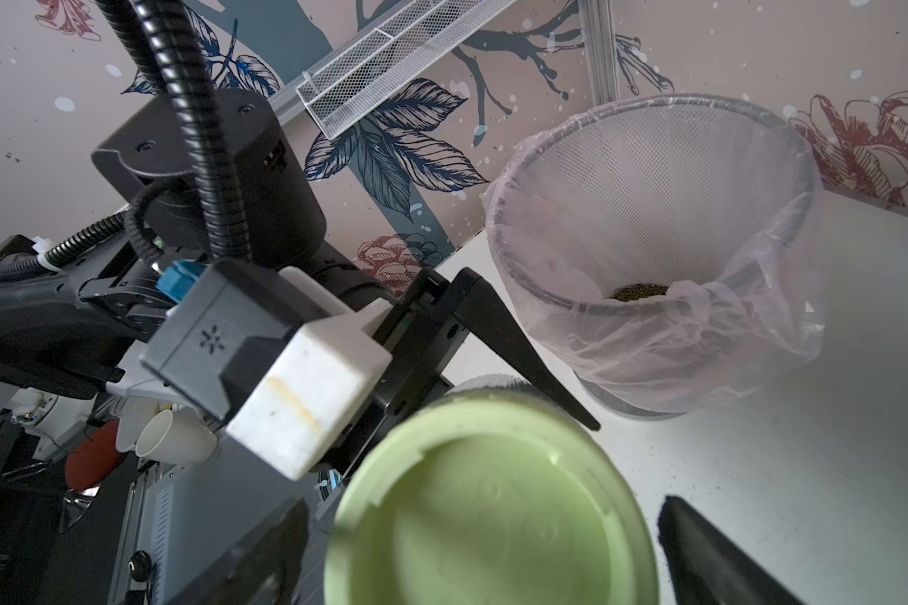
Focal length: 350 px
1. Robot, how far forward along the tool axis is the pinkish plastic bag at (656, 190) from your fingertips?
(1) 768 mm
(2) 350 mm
2
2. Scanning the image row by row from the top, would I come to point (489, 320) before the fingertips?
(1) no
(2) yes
2
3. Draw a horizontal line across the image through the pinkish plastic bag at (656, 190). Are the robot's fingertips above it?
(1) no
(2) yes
1
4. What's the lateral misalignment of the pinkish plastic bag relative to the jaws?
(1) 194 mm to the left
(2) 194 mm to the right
2
